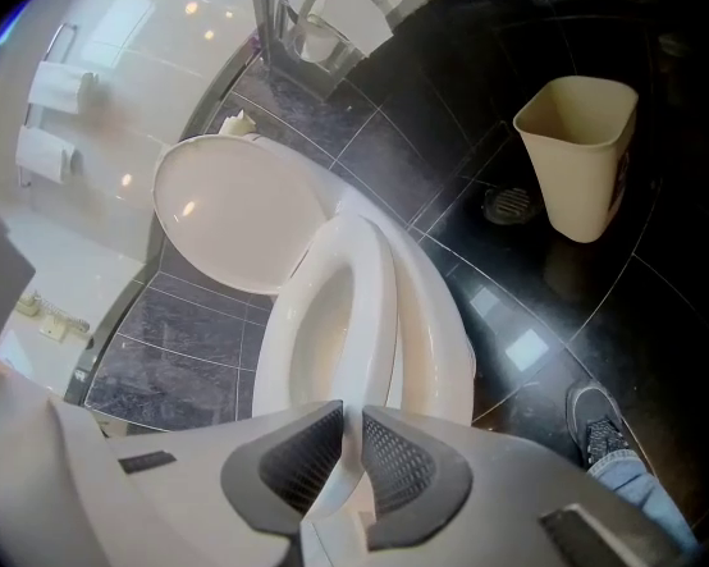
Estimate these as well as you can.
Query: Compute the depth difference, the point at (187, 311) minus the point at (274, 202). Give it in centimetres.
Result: Approx. 15.8 centimeters.
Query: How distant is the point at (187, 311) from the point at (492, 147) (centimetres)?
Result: Approx. 135.6 centimeters.
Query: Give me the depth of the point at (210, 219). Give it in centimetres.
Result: Approx. 40.6 centimeters.
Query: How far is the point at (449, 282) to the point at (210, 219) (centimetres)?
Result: Approx. 70.2 centimeters.
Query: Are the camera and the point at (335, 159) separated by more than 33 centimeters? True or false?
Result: True.
